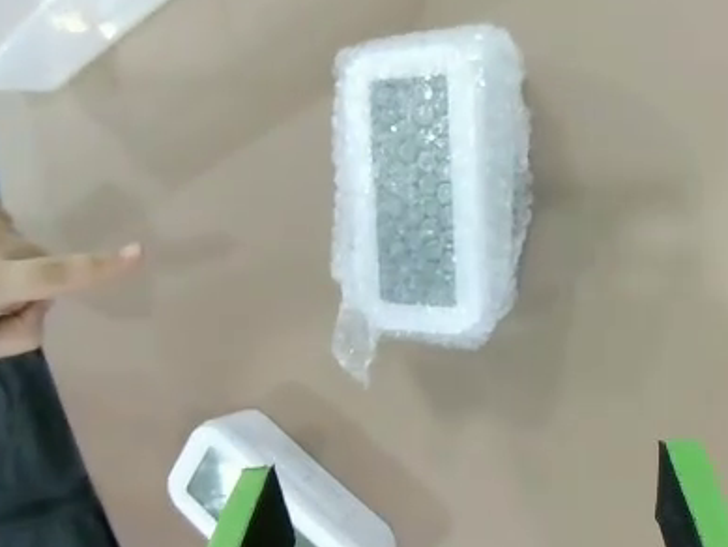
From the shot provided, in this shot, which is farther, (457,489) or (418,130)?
(457,489)

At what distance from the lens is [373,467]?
39.8 cm

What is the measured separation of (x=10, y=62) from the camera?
1.343ft

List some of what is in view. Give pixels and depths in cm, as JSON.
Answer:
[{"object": "bubble-wrapped clock", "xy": [425, 186], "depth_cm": 31.3}, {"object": "unwrapped clock", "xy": [339, 525], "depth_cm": 36.8}]

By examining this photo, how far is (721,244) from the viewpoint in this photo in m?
0.313

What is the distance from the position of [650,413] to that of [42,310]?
1.081ft

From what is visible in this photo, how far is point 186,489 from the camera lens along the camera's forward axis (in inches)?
15.78

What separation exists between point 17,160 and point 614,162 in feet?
1.536

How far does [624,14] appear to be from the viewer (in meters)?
0.328

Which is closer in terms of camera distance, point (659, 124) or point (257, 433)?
point (659, 124)

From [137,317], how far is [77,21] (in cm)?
20.8

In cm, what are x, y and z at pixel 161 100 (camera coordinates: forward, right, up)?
(45.5, -14.4, 12.0)

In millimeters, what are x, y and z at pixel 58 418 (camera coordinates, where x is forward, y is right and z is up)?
(627, -309, -142)

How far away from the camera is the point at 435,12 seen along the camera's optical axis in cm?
37.2

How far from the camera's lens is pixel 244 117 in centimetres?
42.7

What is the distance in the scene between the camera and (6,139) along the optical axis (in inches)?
20.91

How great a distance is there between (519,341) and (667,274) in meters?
0.087
